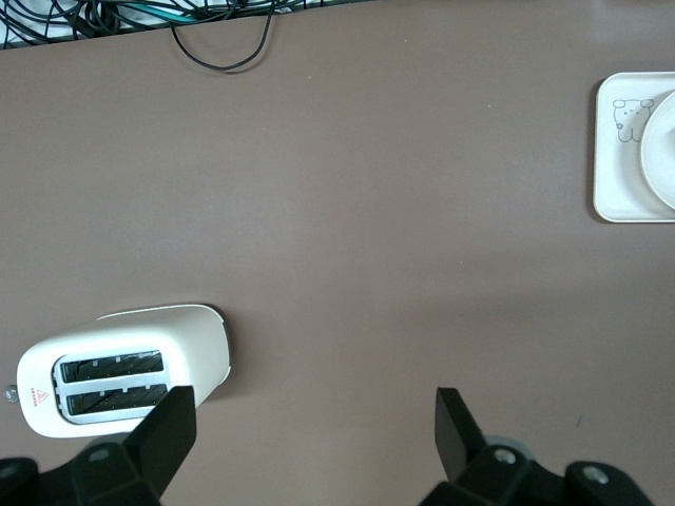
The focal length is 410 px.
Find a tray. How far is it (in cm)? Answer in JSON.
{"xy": [617, 158], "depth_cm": 61.5}
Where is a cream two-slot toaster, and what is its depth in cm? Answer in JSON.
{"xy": [128, 369], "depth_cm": 51.9}
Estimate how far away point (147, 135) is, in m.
0.637
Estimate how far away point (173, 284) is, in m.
0.648
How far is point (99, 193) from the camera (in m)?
0.644
